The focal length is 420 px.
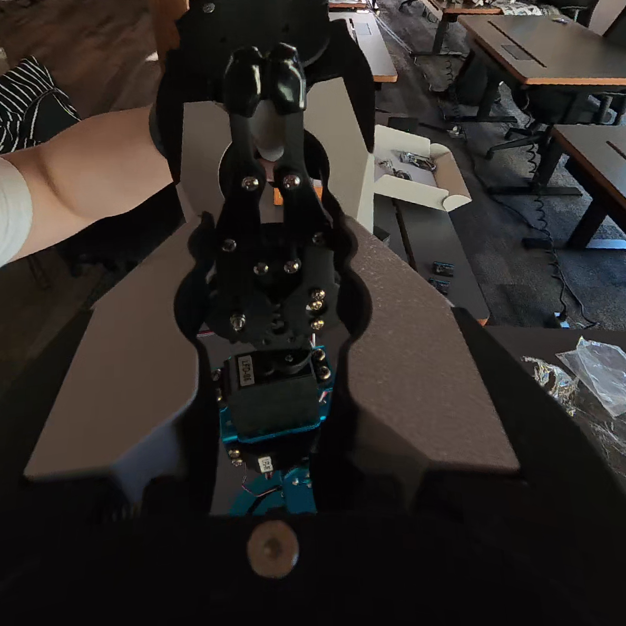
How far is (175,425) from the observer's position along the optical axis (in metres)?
0.071

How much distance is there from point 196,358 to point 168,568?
0.037 meters

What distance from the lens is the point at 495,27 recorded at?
2662 millimetres

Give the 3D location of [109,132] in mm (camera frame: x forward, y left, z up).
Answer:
(341, 181, 160)

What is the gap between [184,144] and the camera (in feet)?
0.588

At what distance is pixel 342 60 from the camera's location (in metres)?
0.184

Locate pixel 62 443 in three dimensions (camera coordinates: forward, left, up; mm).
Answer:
(66, 39, -20)

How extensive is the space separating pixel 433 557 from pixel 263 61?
0.365 ft

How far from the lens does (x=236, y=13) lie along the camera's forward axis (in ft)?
0.603

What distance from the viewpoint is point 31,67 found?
1456 mm

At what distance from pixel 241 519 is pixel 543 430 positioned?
49 mm

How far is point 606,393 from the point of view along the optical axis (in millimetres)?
585

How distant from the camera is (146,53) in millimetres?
4176

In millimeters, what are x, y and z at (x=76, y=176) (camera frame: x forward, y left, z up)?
(365, 222, 129)

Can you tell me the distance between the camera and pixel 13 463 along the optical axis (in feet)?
0.208
